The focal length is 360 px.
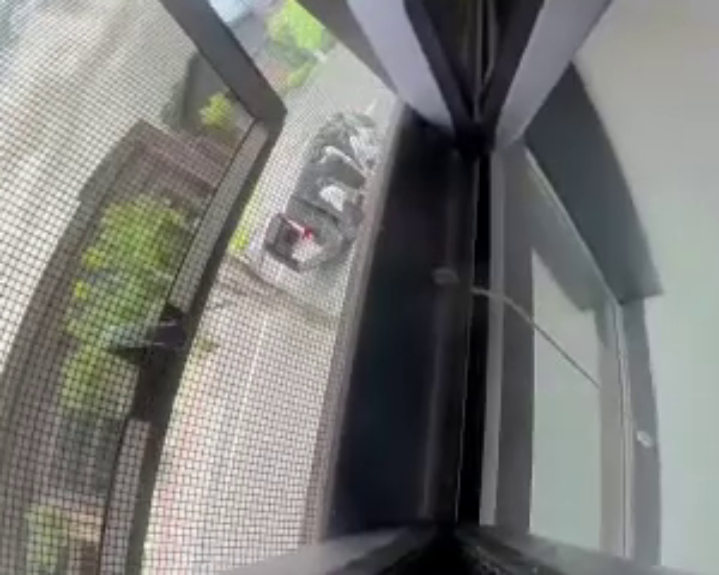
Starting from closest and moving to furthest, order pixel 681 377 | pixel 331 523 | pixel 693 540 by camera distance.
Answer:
pixel 331 523
pixel 693 540
pixel 681 377

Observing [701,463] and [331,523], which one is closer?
[331,523]

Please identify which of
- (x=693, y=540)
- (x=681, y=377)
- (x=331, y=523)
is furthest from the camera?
(x=681, y=377)

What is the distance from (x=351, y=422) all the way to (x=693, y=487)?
909mm

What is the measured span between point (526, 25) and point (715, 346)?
0.94 meters

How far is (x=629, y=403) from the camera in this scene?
701 mm

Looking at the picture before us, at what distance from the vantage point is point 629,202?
0.55m

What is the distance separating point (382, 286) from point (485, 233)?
0.157 ft

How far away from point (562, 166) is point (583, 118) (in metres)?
0.09

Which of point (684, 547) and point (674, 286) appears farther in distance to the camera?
point (674, 286)

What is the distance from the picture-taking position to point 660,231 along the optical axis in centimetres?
57.9

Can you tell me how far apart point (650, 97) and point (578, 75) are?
11.5 centimetres

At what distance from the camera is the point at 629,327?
780mm

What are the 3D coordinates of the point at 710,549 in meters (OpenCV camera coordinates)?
(0.721, 0.537, 0.403)

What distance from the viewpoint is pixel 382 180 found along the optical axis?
14.4 cm

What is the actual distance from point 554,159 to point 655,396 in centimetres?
63.0

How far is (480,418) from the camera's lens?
0.352 feet

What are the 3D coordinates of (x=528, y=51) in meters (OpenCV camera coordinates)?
(0.052, -0.082, 0.106)

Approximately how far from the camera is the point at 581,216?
606 millimetres

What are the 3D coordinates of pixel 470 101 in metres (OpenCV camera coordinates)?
(0.041, -0.075, 0.134)

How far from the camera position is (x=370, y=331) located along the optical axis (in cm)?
12.0

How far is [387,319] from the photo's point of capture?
122mm

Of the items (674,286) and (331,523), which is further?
(674,286)
